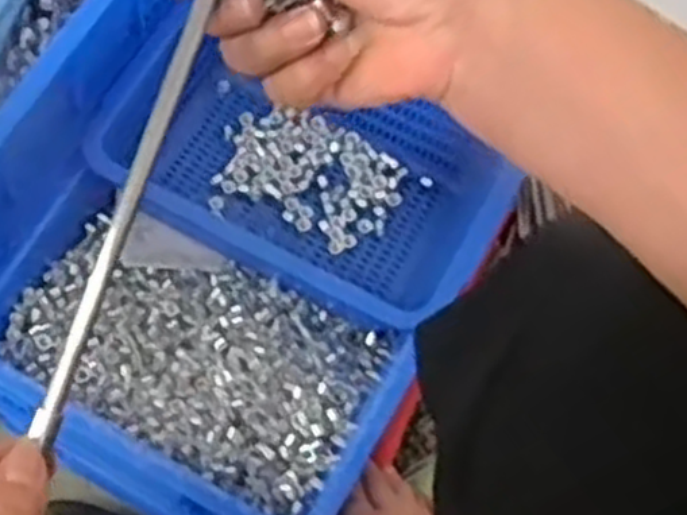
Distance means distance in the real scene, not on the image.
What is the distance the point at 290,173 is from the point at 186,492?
317 mm

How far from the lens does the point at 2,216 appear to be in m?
0.73

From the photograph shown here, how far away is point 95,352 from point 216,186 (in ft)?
0.62

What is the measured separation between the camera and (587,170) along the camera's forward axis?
0.39 meters

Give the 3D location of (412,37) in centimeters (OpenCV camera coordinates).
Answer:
(2.2, -7.9, 38.9)

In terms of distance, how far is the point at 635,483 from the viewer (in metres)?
0.48

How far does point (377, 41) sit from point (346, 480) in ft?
1.28

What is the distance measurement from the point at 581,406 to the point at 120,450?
1.094 ft

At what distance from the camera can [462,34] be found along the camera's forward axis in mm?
383

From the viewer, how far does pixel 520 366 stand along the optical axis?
0.49 metres

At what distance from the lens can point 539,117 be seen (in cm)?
38.8

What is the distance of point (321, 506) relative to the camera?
2.282 ft

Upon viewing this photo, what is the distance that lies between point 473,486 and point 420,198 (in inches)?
16.57

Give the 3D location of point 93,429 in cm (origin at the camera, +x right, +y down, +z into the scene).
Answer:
(-17.7, 12.3, 69.1)

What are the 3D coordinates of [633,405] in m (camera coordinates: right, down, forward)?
(0.128, 0.069, 0.489)

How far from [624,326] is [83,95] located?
43.8cm

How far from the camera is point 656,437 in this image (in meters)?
0.49

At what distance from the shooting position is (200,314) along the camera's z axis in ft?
2.62
